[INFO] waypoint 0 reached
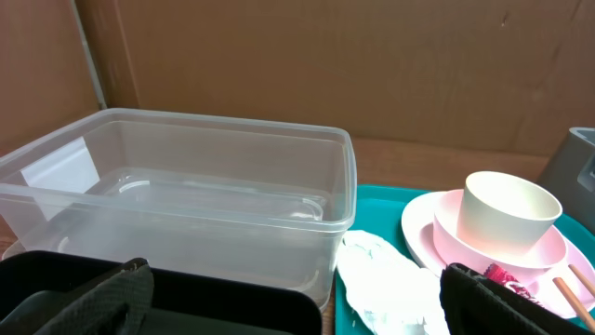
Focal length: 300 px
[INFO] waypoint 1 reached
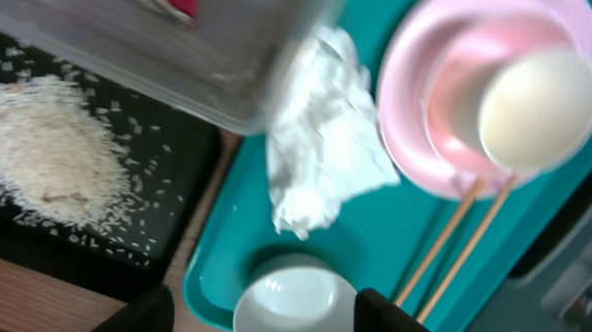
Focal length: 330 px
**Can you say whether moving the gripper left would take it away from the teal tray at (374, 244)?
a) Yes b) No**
a

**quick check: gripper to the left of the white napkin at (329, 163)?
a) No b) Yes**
b

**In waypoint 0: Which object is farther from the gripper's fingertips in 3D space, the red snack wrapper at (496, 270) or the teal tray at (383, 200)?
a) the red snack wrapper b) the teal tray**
b

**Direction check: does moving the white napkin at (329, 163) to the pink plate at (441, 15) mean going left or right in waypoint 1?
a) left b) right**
b

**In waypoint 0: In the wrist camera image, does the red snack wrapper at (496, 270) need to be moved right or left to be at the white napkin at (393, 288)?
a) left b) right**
a

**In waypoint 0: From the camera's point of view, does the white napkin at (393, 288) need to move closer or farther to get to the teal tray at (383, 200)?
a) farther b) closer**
a

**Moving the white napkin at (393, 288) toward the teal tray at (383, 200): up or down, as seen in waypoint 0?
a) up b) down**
a

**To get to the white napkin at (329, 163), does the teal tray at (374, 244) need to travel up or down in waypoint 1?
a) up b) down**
a

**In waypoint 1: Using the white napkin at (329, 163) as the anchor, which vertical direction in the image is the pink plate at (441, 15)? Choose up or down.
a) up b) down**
a

